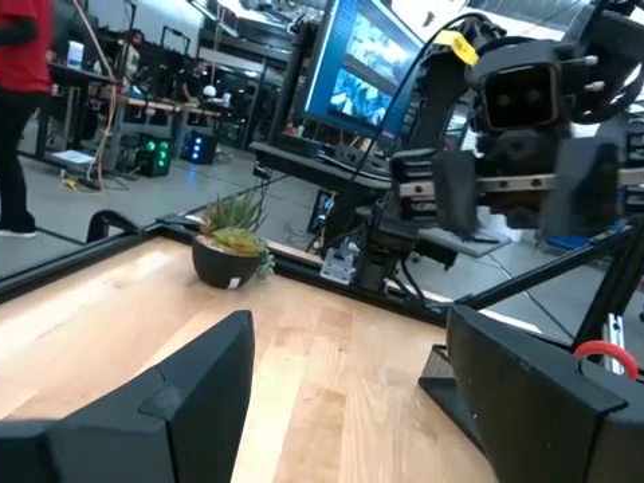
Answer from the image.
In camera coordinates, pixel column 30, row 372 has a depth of 33 centimeters.
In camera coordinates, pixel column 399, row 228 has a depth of 68 centimeters.
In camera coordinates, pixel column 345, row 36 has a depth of 125 centimeters.
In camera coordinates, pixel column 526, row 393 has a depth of 7 centimeters.
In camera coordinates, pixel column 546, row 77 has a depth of 28 centimeters.
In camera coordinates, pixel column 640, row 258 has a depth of 66 centimeters.
